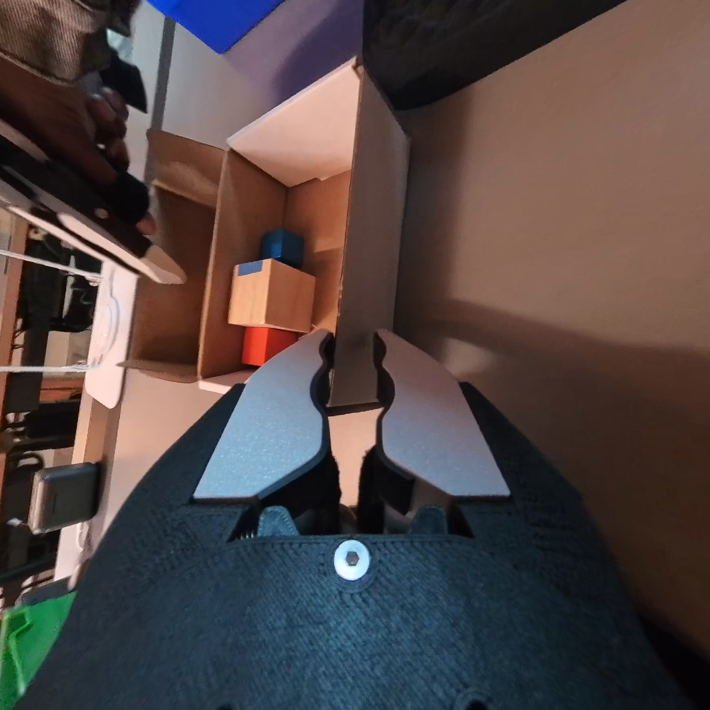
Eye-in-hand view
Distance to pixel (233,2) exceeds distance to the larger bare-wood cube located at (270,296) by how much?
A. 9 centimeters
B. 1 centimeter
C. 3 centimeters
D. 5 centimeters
A
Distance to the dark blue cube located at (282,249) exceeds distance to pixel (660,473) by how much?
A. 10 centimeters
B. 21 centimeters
A
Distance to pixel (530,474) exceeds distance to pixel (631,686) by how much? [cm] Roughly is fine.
3 centimeters
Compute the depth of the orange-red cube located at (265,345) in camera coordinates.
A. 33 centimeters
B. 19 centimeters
B
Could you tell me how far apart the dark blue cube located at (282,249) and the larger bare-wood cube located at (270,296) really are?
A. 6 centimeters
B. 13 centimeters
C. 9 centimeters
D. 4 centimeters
D
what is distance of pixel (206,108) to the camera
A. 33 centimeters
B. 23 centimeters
A
